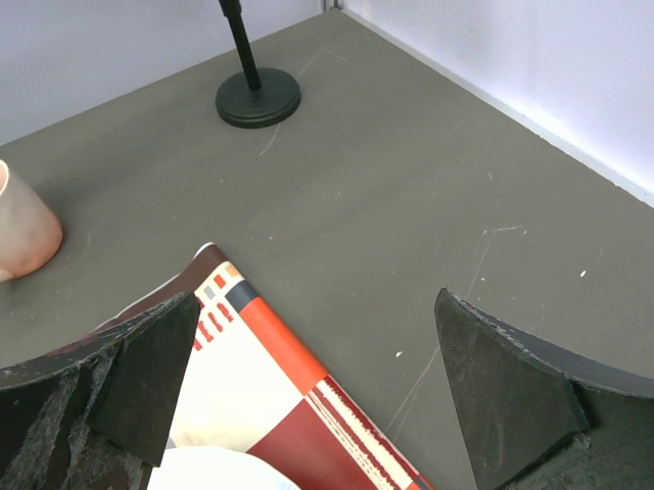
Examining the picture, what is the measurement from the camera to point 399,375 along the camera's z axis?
1.045ft

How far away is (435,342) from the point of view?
33.2cm

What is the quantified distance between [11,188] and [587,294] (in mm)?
516

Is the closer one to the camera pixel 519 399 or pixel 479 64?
pixel 519 399

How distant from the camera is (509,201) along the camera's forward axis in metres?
0.41

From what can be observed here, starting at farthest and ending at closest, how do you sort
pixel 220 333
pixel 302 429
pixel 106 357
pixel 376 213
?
pixel 376 213
pixel 220 333
pixel 302 429
pixel 106 357

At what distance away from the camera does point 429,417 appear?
0.982 ft

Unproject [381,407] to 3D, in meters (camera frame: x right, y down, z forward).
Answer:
(0.042, 0.122, 0.305)

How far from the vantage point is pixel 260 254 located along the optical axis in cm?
39.3

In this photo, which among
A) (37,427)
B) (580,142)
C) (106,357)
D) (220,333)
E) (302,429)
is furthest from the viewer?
(580,142)

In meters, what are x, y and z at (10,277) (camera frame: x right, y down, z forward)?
(-0.306, 0.028, 0.384)

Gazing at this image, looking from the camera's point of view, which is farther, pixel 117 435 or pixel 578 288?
pixel 578 288

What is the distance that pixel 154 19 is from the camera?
565 mm

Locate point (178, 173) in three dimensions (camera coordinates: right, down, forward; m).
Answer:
(-0.174, -0.088, 0.467)

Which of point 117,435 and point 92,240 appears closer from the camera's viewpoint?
point 117,435

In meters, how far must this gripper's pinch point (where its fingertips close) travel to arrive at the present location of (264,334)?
0.20

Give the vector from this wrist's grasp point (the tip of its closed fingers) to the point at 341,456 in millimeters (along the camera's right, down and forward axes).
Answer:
(14, 126, 131)

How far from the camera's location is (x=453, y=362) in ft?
0.43

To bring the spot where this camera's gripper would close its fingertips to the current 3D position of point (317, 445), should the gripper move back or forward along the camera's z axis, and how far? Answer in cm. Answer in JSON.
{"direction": "forward", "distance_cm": 13.7}

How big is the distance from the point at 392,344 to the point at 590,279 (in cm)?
19.0

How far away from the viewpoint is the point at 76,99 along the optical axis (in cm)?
57.0

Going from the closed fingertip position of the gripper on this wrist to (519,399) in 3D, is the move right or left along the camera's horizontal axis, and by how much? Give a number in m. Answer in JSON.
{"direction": "right", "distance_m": 0.047}

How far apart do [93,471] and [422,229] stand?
0.35 m

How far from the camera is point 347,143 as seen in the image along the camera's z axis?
1.561ft

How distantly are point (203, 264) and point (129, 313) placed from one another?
80mm

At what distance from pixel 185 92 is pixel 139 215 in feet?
0.73

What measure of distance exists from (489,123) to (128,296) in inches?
17.48
